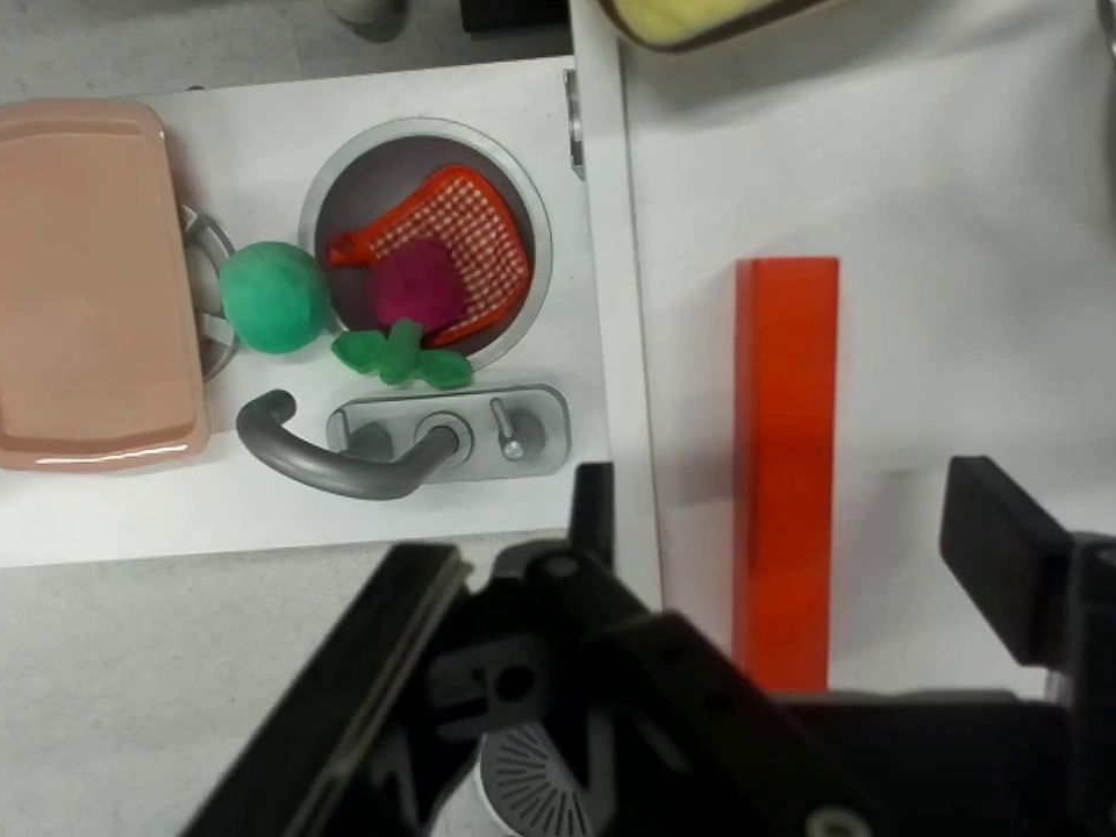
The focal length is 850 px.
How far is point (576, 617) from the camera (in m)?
0.113
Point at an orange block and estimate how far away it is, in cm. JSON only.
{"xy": [785, 286], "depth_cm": 15.2}
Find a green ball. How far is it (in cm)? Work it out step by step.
Location: (273, 286)
Endpoints: (263, 242), (287, 352)
Apparent size = sqrt((287 - 263)**2 + (352 - 242)**2) = 113 px
Actual size ~ 6.6 cm
Depth = focal length * actual size / apparent size = 850 * 6.6 / 113 = 49.6 cm
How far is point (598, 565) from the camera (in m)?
0.123
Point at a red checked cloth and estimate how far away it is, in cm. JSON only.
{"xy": [455, 213], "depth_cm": 57.5}
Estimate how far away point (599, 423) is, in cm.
56.4
